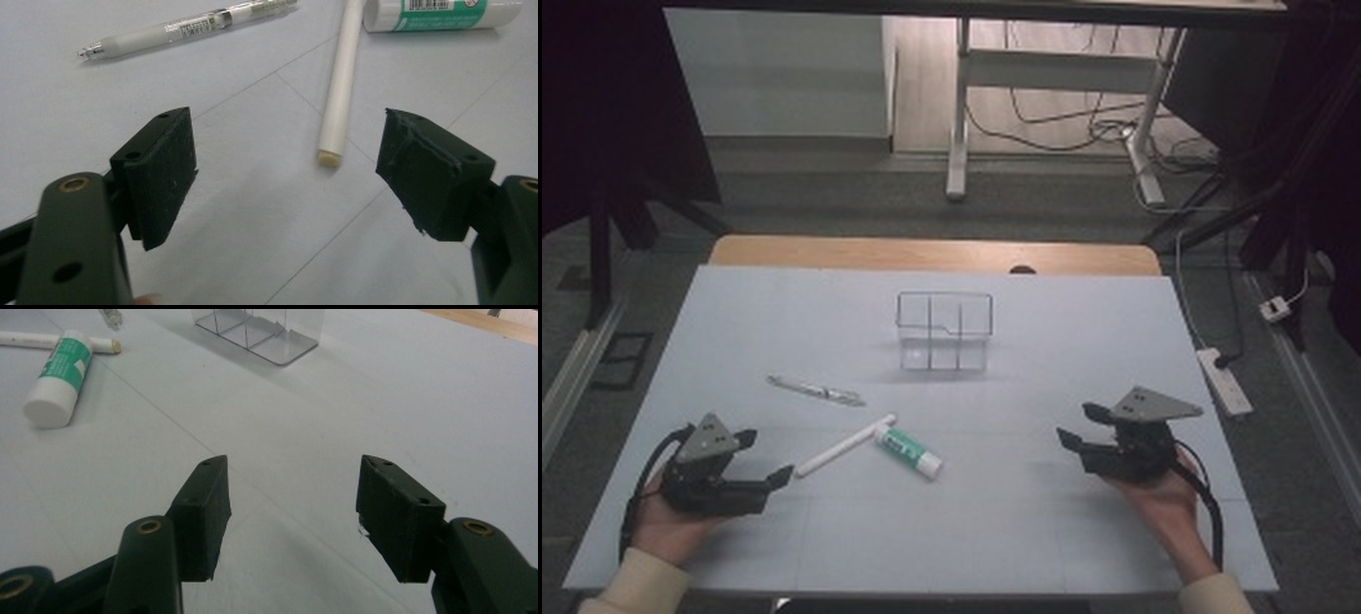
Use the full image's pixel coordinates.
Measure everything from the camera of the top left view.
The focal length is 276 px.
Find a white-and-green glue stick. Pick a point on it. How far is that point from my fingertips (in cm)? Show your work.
Where the fingertips would meet: pixel (281, 140), depth ≈ 10.8 cm
White-and-green glue stick: pixel (440, 14), depth ≈ 17.6 cm
Ahead = object depth − fingertip depth = 17.6 − 10.8 = 6.8 cm
Right of the fingertips ≈ 10.6 cm
Down from the fingertips ≈ -8.4 cm
Distance = √(ahead² + right² + down²) = √(6.8² + 10.6² + (-8.4)²) = 15.1 cm
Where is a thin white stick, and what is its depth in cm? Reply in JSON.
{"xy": [340, 81], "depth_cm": 16.2}
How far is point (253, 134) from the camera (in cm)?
14.8
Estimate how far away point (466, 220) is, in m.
0.077
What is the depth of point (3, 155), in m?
0.134
